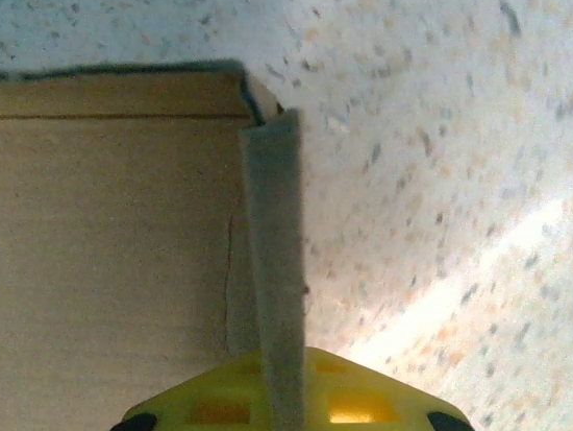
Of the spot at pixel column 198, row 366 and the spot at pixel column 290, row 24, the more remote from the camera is the spot at pixel column 198, row 366.
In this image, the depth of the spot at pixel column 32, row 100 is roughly 11 cm.
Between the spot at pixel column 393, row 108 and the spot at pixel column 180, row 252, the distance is 7 cm.
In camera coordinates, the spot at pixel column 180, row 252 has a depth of 11 cm.
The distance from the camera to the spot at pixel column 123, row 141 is 11 cm.
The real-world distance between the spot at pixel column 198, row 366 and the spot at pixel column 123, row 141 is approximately 7 cm.
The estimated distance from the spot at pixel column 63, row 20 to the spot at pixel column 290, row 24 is 6 cm.
